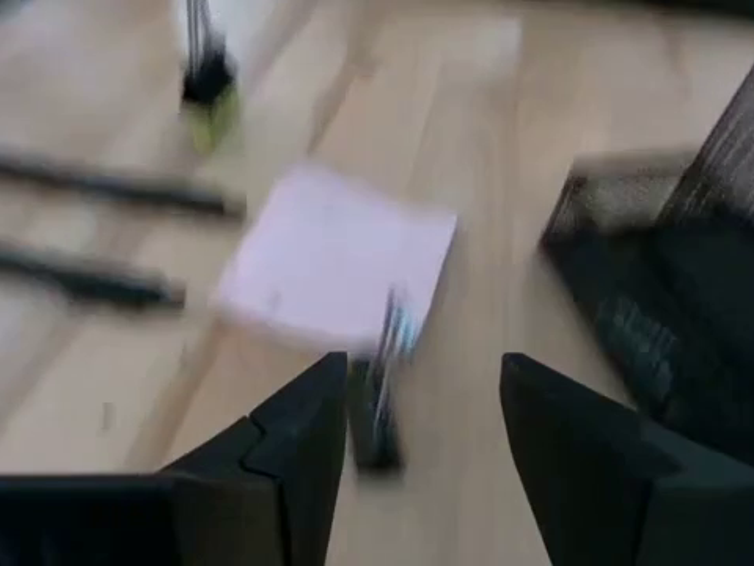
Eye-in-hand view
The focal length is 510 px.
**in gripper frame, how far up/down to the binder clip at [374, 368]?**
down: 2.4cm

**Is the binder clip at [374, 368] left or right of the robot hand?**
left

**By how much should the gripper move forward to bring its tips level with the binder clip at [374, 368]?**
~4.3cm

